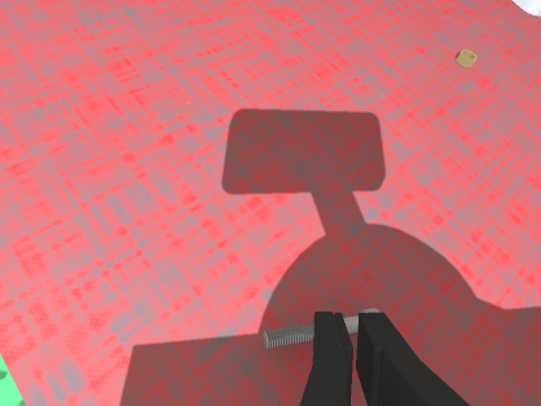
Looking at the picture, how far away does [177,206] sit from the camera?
0.122 metres

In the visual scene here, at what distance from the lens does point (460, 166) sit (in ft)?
0.505

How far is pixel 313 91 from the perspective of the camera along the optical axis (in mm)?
163

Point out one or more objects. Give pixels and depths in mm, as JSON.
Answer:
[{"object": "bolt", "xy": [304, 332], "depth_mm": 101}, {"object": "nut", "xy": [466, 58], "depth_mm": 190}]

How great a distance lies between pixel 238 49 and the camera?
170 mm

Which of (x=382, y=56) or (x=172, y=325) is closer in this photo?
(x=172, y=325)

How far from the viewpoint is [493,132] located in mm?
170

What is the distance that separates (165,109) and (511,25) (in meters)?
0.244

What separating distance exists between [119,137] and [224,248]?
61 millimetres

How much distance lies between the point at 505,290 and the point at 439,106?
96mm

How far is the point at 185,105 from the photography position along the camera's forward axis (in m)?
0.146

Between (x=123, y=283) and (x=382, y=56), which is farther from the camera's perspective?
(x=382, y=56)

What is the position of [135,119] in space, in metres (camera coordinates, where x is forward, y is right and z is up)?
(0.138, -0.054, 0.033)

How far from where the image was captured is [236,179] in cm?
13.2

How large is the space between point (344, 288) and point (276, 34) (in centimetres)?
13.8

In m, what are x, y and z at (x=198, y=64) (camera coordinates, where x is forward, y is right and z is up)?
(0.160, -0.033, 0.065)

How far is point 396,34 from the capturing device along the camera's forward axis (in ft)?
0.655
